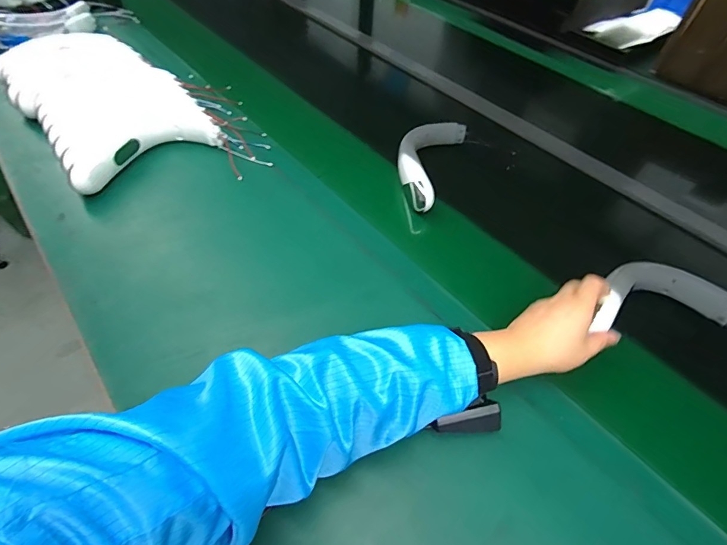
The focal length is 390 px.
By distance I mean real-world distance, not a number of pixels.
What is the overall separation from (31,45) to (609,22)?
1.373 metres

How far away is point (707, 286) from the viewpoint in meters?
0.507

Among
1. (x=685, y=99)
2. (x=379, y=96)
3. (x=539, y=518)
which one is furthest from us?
(x=379, y=96)

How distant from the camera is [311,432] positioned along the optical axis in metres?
0.292

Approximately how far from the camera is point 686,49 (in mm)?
903

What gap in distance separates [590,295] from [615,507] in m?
0.203

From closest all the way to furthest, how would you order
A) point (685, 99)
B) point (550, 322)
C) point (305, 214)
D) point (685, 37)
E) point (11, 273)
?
point (550, 322)
point (305, 214)
point (685, 37)
point (685, 99)
point (11, 273)

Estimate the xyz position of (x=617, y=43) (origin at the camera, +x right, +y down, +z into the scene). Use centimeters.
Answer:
(64.4, -58.1, 99.0)

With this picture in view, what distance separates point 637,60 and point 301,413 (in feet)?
3.902

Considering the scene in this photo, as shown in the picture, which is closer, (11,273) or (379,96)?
(11,273)

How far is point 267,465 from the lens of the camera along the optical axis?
0.250 meters

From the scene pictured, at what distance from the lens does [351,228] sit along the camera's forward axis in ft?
2.194

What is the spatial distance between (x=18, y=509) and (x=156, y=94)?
73.1 centimetres

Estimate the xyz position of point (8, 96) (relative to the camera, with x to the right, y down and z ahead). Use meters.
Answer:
(-0.630, -0.313, 0.711)

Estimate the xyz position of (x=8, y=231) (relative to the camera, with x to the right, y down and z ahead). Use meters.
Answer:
(-1.337, -0.155, 1.507)

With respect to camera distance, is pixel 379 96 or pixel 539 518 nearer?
pixel 539 518

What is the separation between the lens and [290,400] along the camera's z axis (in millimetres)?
287

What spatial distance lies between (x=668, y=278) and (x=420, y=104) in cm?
172.4

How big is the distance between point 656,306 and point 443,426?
0.474 metres

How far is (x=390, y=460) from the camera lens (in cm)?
38.9

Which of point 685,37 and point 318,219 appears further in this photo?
point 685,37

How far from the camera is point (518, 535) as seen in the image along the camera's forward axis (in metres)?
0.356

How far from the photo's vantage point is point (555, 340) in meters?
0.404
